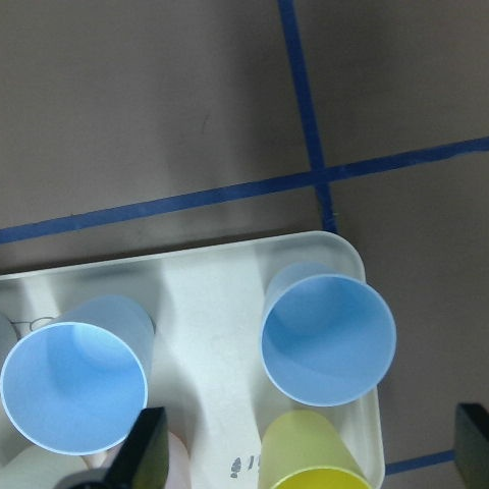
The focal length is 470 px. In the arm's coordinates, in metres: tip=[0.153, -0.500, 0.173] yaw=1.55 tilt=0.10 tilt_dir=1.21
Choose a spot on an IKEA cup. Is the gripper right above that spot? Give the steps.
IKEA cup: pixel (304, 455)
Where the gripper would land: (269, 293)
Gap right in the image ≈ 0.016 m
Gap up in the image ≈ -0.094 m
Image right, in the arm's axes = (cos(yaw), sin(yaw)) = (cos(1.55), sin(1.55)) = (0.021, 1.000)
Image up, in the arm's axes = (-sin(yaw), cos(yaw)) = (-1.000, 0.021)
Move = gap right × image right + gap up × image up = 0.016 × (0.021, 1.000) + (-0.094) × (-1.000, 0.021) = (0.094, 0.014) m
Goal = tip + move = (0.153, -0.500) + (0.094, 0.014) = (0.247, -0.486) m
Length of the move = √(0.094² + 0.014²) = 0.095 m
Lined up (within 0.02 m)? 0.095 ≥ 0.02, so no
